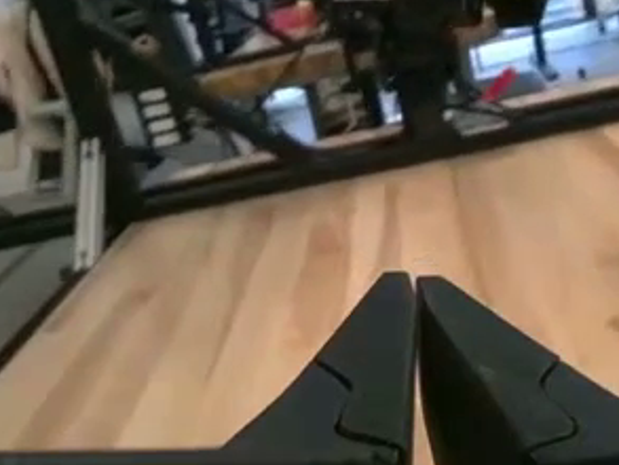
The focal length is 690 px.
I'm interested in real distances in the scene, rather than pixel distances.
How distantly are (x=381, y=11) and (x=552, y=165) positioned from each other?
23.4cm

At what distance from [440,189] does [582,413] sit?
61.8cm

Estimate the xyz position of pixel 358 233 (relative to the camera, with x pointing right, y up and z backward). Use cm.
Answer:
(4.5, 0.0, -62.4)

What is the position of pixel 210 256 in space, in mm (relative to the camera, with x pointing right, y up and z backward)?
(-93, -22, -668)

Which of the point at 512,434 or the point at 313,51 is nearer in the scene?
the point at 512,434

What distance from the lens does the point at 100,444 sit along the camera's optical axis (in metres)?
0.434

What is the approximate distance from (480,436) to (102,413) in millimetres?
431

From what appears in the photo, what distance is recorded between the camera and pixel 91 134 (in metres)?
0.778

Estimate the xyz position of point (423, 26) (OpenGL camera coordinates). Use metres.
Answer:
(0.092, 0.166, -0.540)

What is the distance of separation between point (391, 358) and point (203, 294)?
52.5 centimetres

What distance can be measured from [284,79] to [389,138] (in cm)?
102.2

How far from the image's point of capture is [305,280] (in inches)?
22.25

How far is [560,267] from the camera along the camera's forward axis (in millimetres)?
475

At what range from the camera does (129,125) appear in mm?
827

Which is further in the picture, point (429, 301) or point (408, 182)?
point (408, 182)

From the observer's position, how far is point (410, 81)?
73.0 cm

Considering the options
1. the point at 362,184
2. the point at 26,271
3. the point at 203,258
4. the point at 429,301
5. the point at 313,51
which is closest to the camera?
the point at 429,301

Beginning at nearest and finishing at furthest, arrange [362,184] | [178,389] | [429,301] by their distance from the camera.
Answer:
[429,301], [178,389], [362,184]

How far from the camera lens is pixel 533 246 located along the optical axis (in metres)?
0.515

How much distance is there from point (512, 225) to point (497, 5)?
18.7 centimetres

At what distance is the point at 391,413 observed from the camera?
6.5 centimetres

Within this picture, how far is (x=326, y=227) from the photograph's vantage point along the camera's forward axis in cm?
66.0

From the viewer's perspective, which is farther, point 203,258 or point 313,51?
point 313,51
